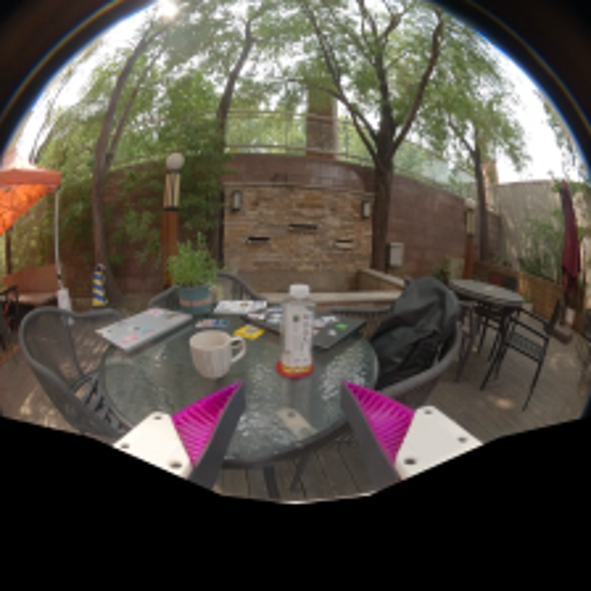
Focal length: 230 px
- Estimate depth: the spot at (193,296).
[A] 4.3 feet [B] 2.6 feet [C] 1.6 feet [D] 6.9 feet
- [B] 2.6 feet
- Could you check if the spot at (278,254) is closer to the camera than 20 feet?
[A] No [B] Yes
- [B] Yes
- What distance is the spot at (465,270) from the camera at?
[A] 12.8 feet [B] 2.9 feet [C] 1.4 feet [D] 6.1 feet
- [A] 12.8 feet
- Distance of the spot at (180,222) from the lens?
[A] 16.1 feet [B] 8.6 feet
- [B] 8.6 feet
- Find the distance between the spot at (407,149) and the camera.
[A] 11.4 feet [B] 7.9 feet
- [A] 11.4 feet
